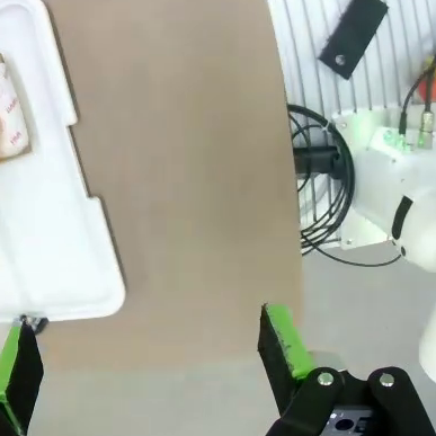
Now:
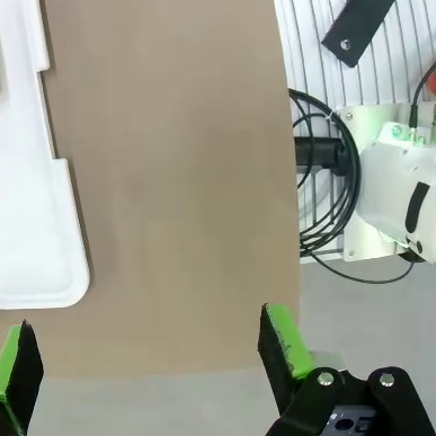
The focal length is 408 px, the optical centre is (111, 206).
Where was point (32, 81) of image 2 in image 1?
[61, 132]
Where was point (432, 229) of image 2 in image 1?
[414, 239]
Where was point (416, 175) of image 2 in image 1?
[402, 186]
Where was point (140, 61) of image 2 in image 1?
[157, 108]
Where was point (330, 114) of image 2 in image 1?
[326, 125]
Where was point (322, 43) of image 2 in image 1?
[319, 58]
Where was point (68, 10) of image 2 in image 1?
[87, 64]
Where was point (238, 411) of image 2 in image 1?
[256, 369]
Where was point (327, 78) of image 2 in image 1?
[323, 90]
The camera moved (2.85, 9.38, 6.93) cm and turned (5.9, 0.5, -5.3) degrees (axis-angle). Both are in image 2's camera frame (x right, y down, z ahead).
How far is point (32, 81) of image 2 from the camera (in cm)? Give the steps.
Match in image 1: (61, 132)
Lens distortion: too large to triangulate
Estimated depth ~ 43.7 cm
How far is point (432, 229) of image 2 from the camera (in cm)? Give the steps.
Match in image 1: (414, 239)
Lens distortion: too large to triangulate
Estimated depth ~ 32.9 cm
